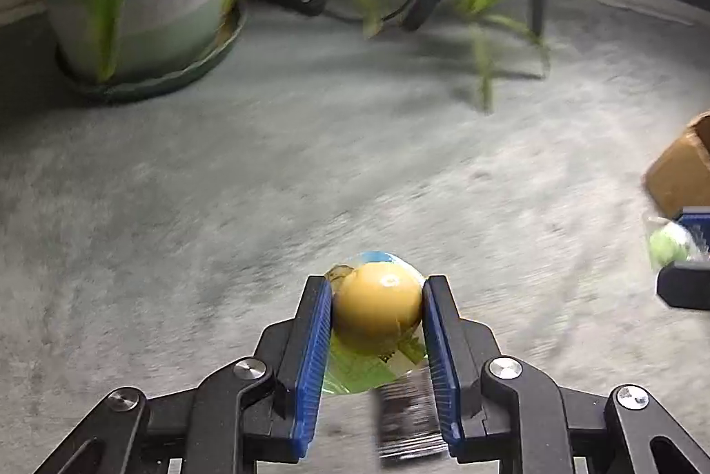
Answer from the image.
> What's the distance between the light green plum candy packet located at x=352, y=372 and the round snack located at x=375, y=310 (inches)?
~1.0 inches
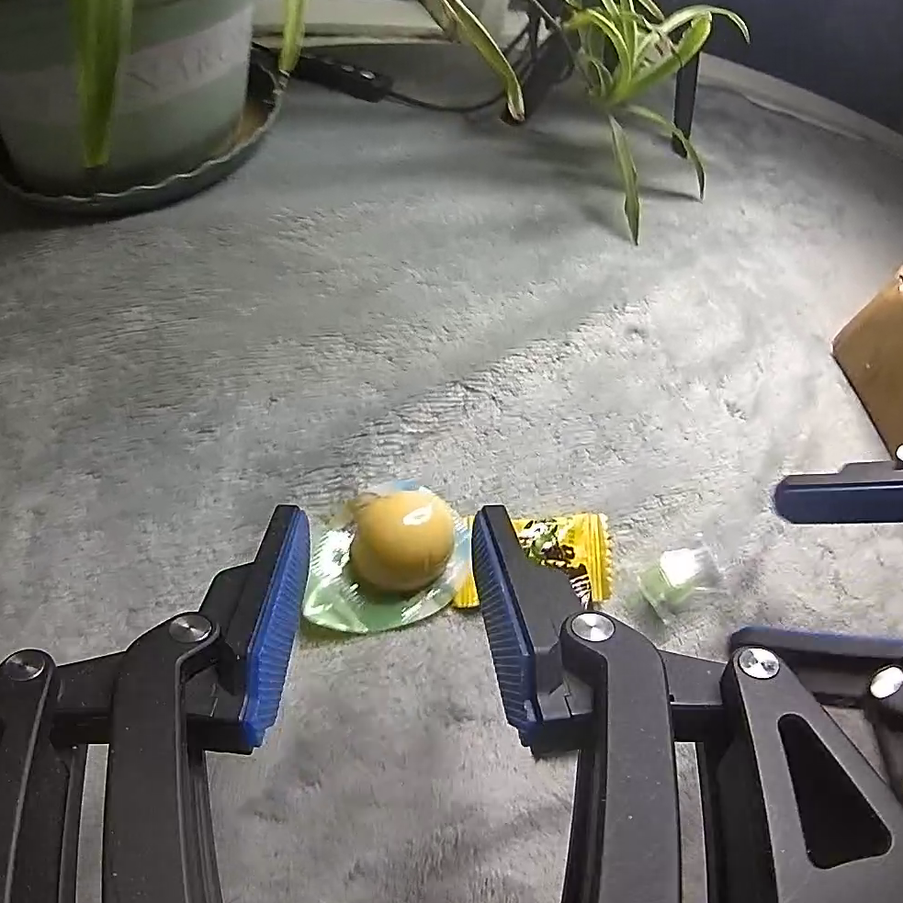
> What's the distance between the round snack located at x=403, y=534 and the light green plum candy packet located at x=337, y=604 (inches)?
~1.1 inches
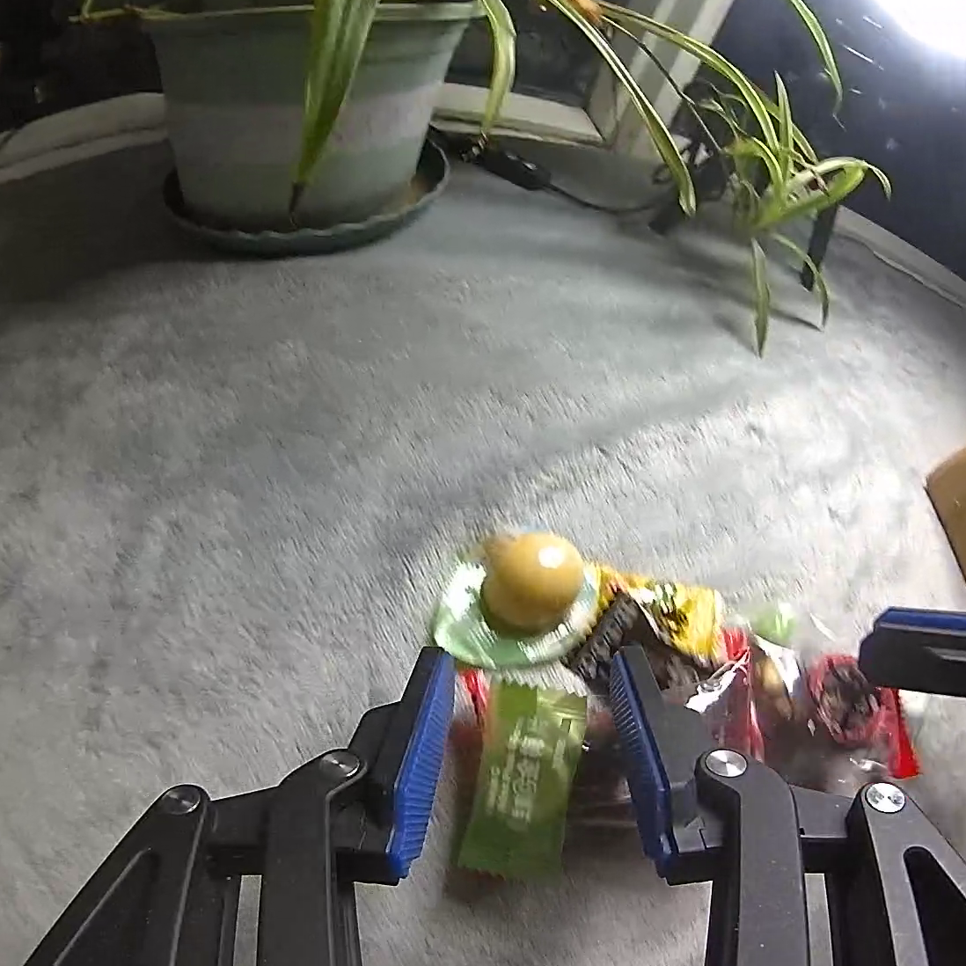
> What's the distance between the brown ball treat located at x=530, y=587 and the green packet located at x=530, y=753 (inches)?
~1.8 inches
